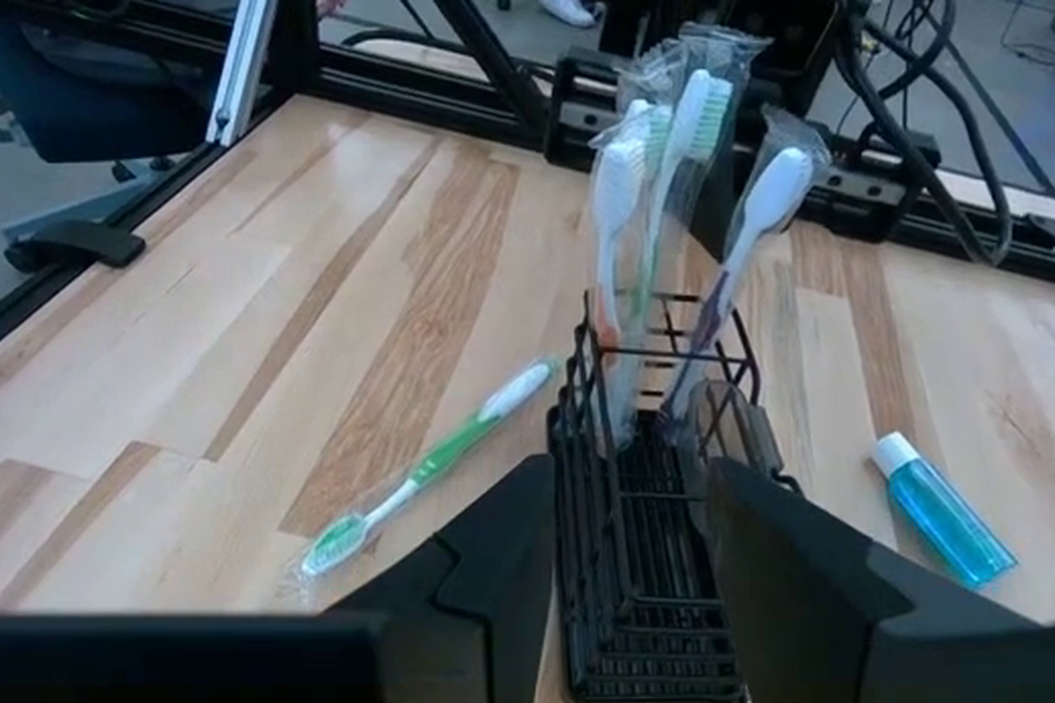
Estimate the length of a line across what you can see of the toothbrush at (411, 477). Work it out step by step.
True size ≈ 17.8 cm
Opposite edges: (303, 572), (547, 359)
Size in the image = √((547 - 303)² + (572 - 359)²) = 324 px
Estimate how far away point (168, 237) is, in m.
0.429
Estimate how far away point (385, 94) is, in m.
0.586
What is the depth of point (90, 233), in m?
0.408
